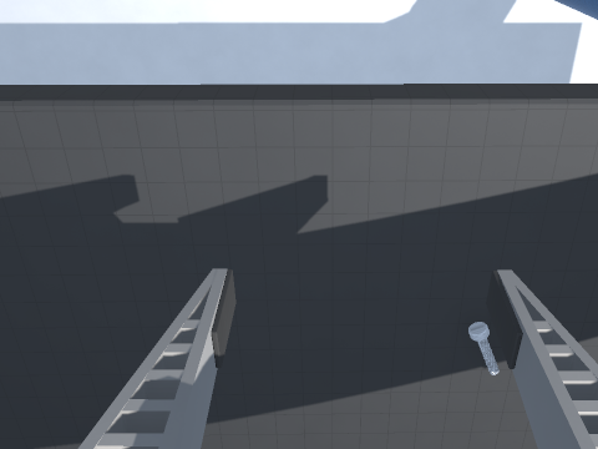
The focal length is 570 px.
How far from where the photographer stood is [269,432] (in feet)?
1.263

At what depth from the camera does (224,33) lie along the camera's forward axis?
1087 millimetres

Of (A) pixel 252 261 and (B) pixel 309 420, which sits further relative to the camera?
(B) pixel 309 420

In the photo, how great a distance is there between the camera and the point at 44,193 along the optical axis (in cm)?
30.0

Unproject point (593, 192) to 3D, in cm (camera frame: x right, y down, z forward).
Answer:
(15.4, -1.7, 28.8)

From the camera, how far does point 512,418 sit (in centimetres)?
37.2

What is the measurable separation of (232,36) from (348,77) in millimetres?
235

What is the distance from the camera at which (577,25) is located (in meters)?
1.049

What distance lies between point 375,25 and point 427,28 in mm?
100

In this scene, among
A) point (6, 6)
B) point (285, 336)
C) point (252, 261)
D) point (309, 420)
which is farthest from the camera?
point (6, 6)

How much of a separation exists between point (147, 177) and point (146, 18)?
0.890 m

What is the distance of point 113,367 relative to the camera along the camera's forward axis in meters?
0.359

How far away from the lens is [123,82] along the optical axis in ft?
3.752

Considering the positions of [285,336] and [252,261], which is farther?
[285,336]

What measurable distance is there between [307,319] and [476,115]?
0.151 m

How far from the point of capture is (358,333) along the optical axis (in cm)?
34.0

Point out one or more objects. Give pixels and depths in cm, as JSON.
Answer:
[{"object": "bolt", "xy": [481, 337], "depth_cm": 32.4}]

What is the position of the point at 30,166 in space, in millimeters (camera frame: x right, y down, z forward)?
(-134, -29, 293)
